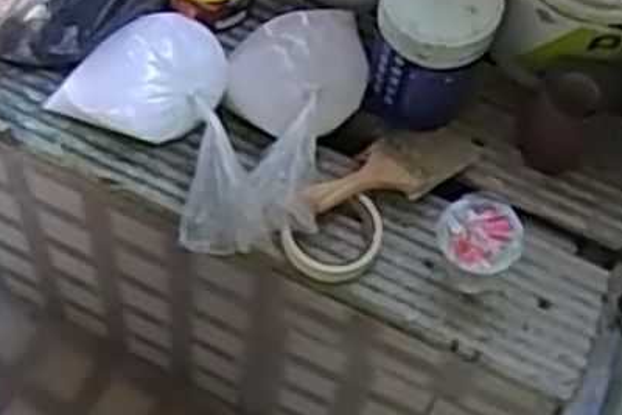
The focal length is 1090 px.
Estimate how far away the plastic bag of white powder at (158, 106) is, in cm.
105.6
